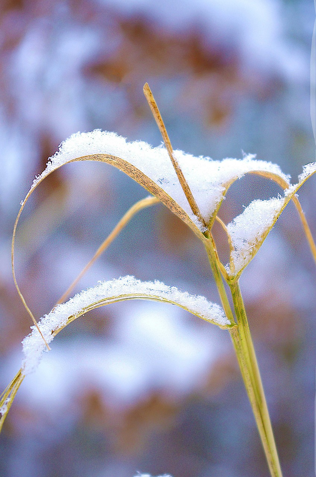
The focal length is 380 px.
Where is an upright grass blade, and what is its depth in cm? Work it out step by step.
Location: (170, 153)
Endpoints: (144, 84), (206, 227)
Size in pixels = sqrt((206 - 144)^2 + (227 - 84)^2) = 156 px
Actual size ≈ 5.7 cm
Distance from the camera = focal length * actual size / size in pixels = 380 * 5.7 / 156 = 13.9 cm
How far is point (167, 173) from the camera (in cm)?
16.5
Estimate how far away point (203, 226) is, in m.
0.15
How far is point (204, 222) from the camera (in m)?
0.15
